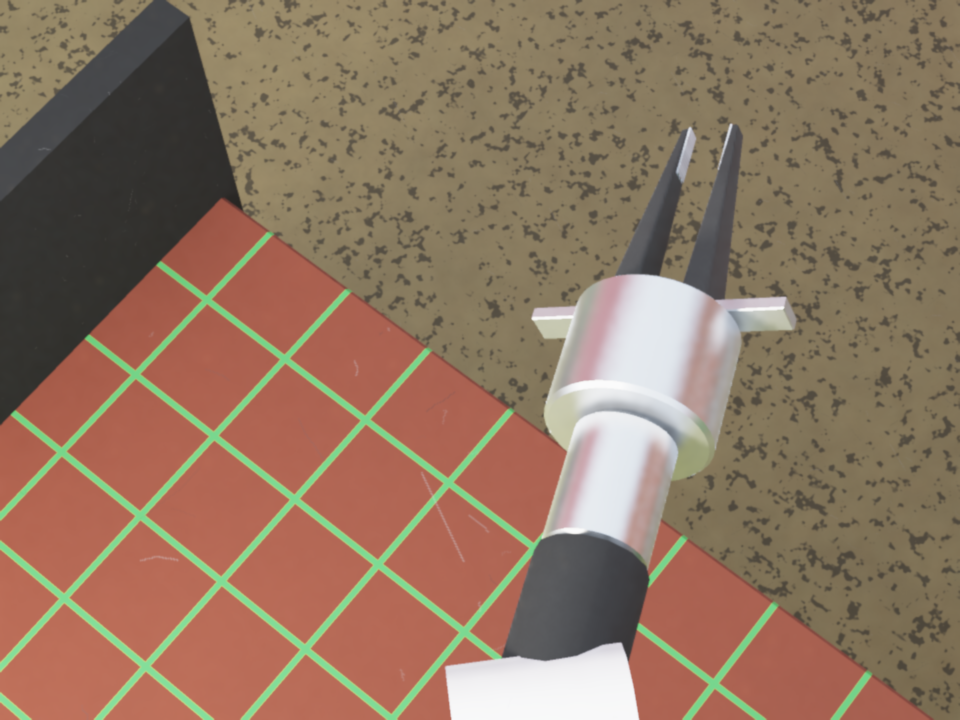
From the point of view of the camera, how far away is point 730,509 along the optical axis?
171.7cm

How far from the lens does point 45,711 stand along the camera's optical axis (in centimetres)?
92.7

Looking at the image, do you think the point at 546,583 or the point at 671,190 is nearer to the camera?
the point at 546,583

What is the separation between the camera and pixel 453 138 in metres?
1.881

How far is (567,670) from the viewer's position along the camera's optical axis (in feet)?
2.132

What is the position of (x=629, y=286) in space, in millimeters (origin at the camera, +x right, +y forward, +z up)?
(58, 734, 29)

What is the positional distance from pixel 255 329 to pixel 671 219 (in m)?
0.292

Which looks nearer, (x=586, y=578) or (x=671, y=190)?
(x=586, y=578)

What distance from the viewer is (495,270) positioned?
5.973 feet

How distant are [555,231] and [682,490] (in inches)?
11.44

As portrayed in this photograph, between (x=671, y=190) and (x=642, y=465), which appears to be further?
(x=671, y=190)

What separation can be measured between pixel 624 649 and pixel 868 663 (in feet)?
3.406

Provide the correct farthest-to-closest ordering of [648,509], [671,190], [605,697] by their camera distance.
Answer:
[671,190]
[648,509]
[605,697]

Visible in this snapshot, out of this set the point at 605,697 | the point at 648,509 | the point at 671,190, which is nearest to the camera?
the point at 605,697

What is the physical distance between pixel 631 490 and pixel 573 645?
0.223ft

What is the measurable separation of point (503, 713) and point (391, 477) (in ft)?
1.125

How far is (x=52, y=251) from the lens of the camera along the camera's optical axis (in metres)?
0.925

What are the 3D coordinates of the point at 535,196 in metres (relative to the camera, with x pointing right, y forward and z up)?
(0.054, 1.853, 0.160)

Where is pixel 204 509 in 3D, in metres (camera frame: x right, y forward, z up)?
(-0.141, 0.968, -0.077)

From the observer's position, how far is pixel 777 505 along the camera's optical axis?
171.8cm

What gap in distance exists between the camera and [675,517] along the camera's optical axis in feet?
5.626

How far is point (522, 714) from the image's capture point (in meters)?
0.639

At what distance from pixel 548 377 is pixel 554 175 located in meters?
0.217
